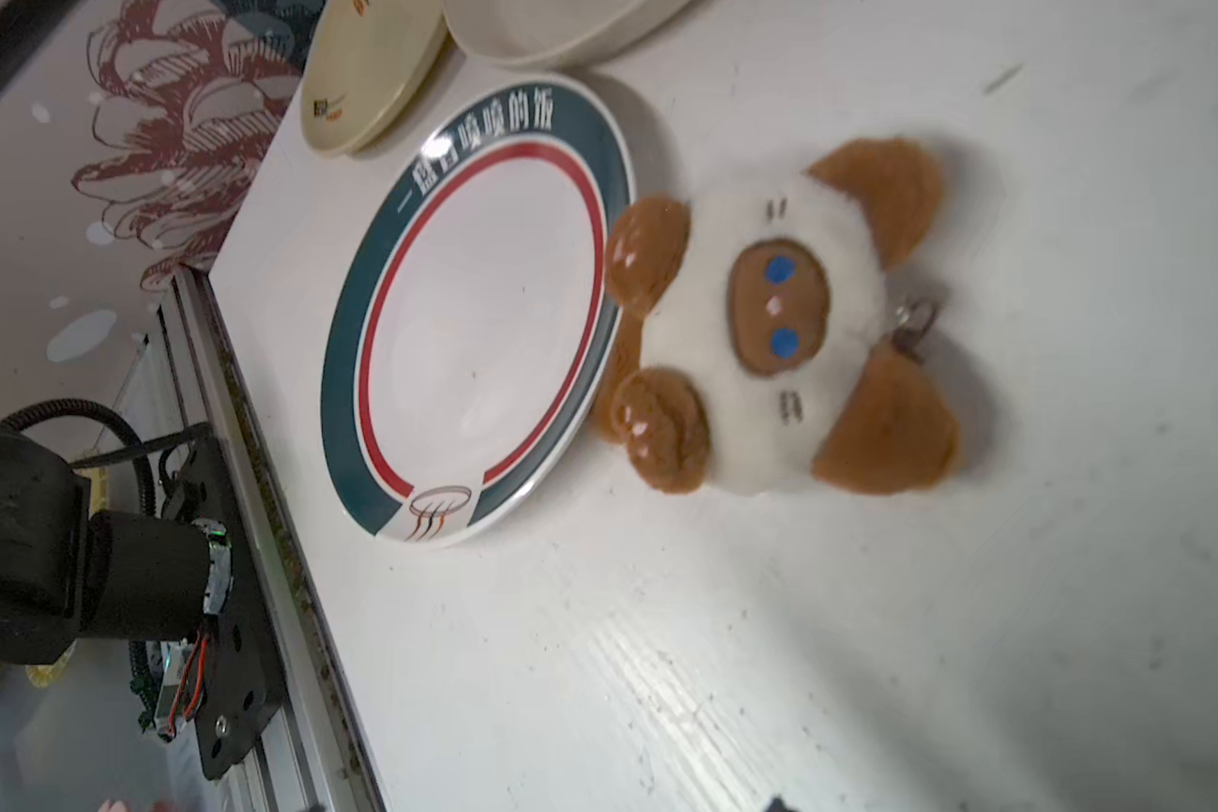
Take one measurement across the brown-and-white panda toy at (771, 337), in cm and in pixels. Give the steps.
Real size ≈ 6.9 cm
Endpoints: (761, 177), (782, 486)
Apparent size = √((782 − 761)² + (486 − 177)²) = 310 px
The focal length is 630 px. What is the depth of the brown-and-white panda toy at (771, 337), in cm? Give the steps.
Distance from the camera = focal length × real size ÷ apparent size = 630 × 6.9 ÷ 310 = 14.0 cm
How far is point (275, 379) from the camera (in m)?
0.382
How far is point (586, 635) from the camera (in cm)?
19.9
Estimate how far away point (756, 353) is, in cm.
14.5
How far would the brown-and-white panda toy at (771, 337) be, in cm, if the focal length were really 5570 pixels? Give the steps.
Distance from the camera = focal length × real size ÷ apparent size = 5570 × 6.9 ÷ 310 = 124.0 cm
